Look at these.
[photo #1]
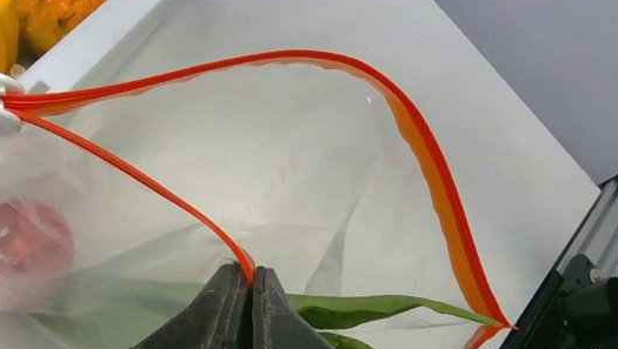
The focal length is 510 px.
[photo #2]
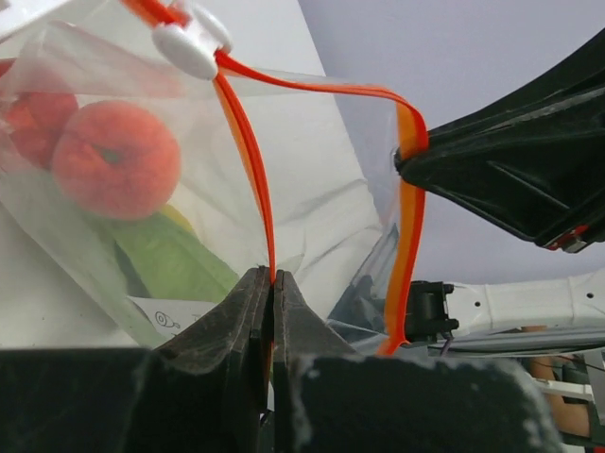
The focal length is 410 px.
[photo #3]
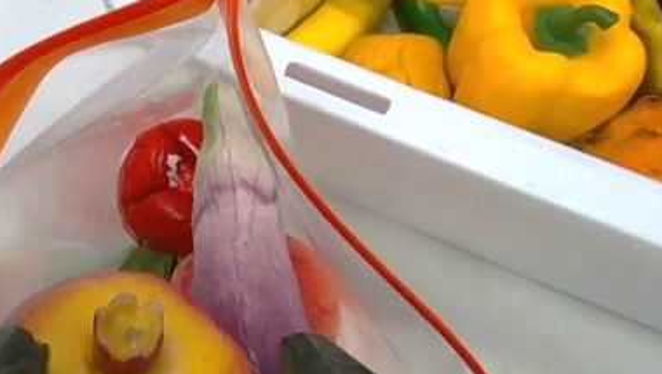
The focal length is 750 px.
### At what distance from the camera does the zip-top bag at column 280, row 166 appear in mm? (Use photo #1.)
478

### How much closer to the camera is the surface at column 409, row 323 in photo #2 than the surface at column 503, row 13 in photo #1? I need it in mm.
234

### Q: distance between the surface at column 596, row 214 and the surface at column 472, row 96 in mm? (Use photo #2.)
596

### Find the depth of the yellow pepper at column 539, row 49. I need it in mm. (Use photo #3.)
345

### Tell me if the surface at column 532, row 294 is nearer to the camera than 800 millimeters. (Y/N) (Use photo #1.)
Y

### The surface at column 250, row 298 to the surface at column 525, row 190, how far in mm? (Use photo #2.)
146

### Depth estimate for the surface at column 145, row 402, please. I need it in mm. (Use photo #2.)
34

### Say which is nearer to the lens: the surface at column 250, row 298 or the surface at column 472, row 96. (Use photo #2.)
surface at column 250, row 298

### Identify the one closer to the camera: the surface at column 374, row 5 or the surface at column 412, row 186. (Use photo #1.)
surface at column 412, row 186

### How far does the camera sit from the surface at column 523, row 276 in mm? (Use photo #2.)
835

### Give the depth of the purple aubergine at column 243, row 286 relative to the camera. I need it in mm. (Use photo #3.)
196

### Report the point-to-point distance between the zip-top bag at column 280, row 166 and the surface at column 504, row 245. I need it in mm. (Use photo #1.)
290

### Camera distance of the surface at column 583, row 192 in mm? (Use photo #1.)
738

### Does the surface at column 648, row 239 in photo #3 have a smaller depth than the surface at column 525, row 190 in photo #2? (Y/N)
N

